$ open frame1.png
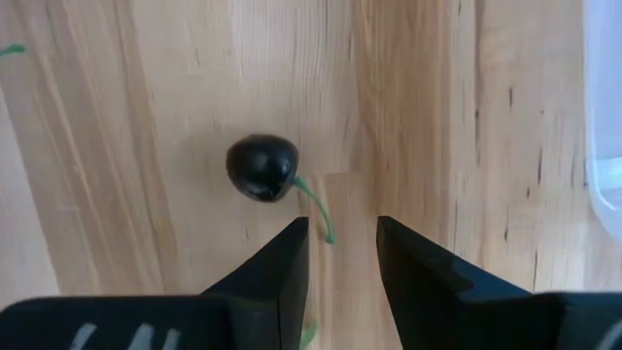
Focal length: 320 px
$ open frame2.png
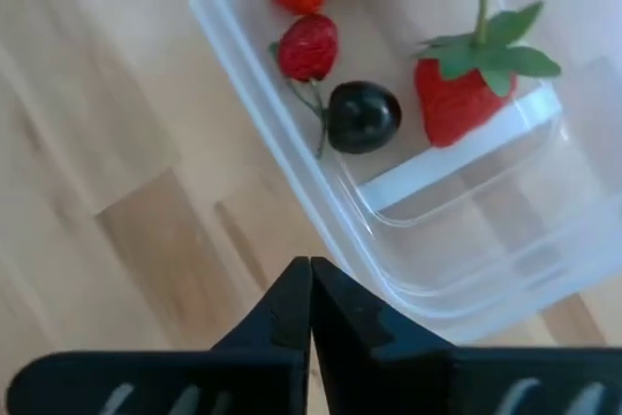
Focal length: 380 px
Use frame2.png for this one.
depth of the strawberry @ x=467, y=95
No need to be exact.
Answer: approx. 13 cm
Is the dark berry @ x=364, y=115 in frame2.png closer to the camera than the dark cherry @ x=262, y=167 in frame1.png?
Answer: no
